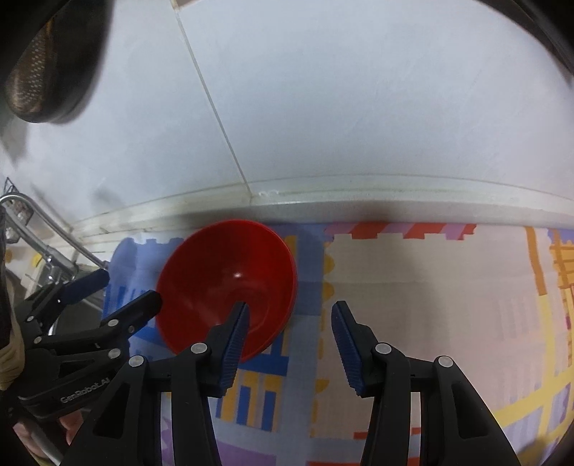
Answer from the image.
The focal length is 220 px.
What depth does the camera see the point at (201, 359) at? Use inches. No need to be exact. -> Depth: 3 in.
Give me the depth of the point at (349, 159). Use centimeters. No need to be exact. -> Depth: 17 cm.
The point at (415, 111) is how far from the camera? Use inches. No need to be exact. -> 5 in from the camera.
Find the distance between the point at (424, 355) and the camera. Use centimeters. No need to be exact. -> I'd estimate 14 cm.
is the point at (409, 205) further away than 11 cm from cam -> yep
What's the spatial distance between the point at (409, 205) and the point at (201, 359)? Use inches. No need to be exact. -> Just about 8 in.
